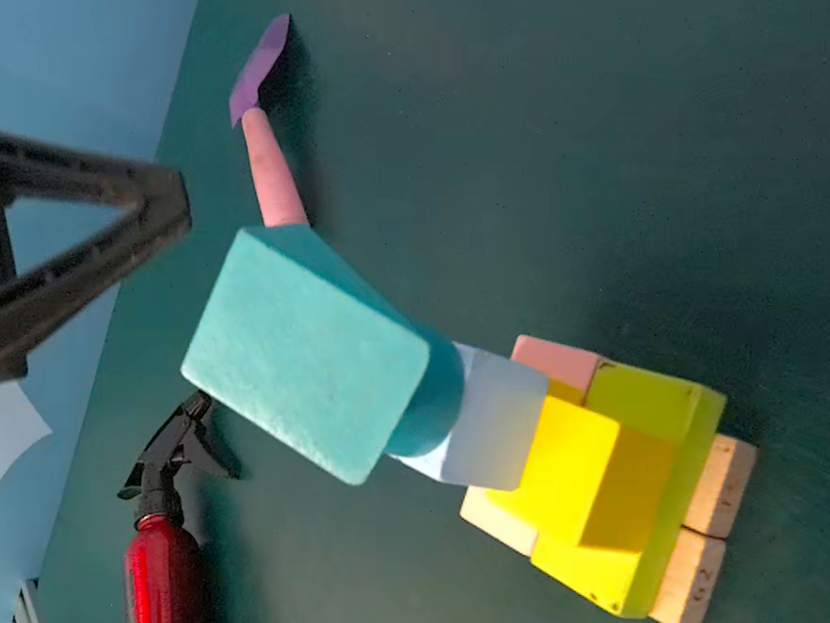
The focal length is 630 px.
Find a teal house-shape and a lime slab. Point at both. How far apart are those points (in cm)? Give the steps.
Teal house-shape: pixel (308, 362), depth ≈ 11.5 cm
Lime slab: pixel (675, 421), depth ≈ 16.2 cm
Gap across the image ≈ 9.4 cm
Depth gap = 16.2 - 11.5 = 4.7 cm
Distance = √(gap across the image² + depth gap²) = √(9.4² + 4.7²) = 10.5 cm
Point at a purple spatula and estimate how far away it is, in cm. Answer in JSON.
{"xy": [263, 146], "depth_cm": 39.4}
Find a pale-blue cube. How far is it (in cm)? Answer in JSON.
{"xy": [493, 430], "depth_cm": 15.0}
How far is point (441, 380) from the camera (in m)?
0.137
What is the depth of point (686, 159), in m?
0.205
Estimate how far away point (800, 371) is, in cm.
16.9
